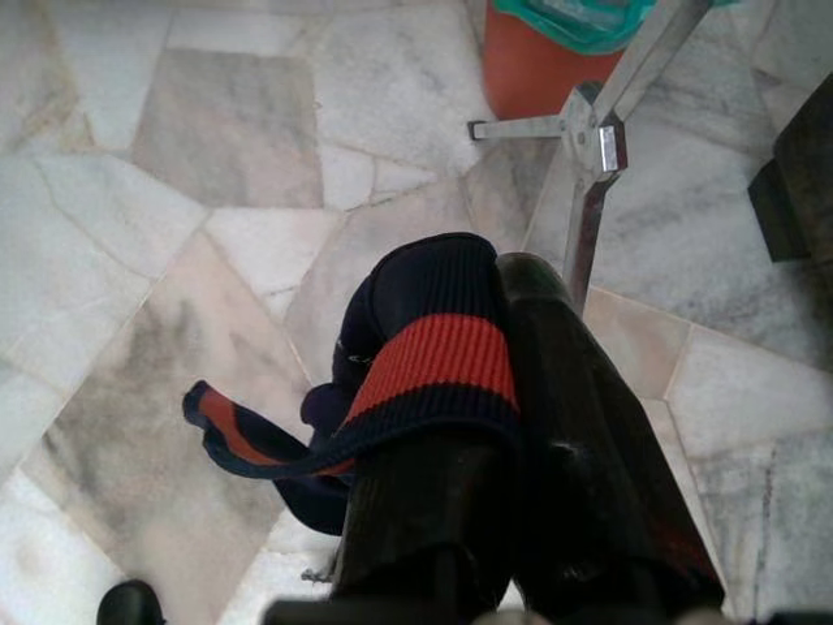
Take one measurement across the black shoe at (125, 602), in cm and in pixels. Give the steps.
Physical size ≈ 6.2 cm
Edges: (102, 602), (158, 602)
Apparent size = 158 − 102 = 56 px
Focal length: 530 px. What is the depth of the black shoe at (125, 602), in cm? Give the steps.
Depth = focal length × physical size / apparent size = 530 × 6.2 / 56 = 58.7 cm
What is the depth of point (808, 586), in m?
0.659
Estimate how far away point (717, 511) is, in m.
0.675
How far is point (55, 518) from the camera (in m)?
0.637
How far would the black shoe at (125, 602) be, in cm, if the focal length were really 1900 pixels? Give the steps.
Depth = focal length × physical size / apparent size = 1900 × 6.2 / 56 = 210.4 cm
